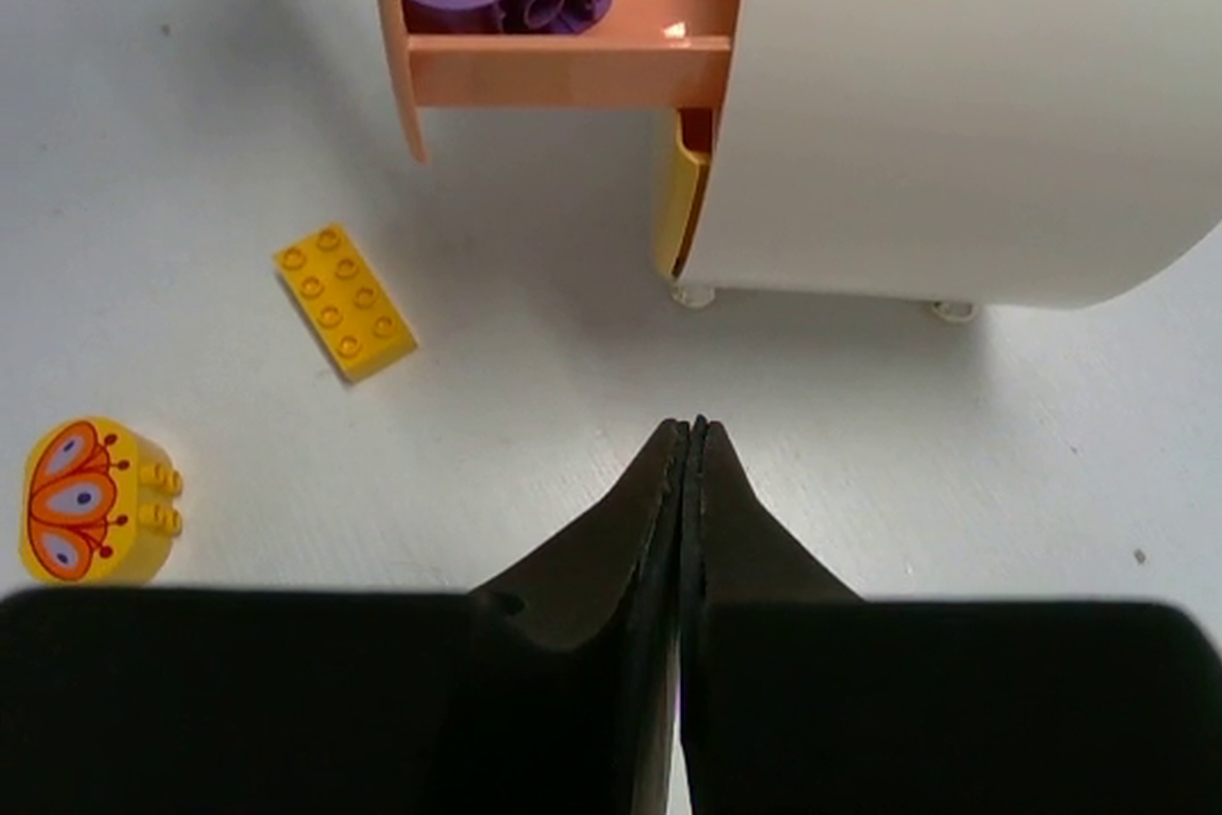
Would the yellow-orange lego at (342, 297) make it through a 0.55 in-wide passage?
Nope

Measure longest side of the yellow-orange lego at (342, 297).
About 2.6 in

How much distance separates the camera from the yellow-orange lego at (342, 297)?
About 14.9 in

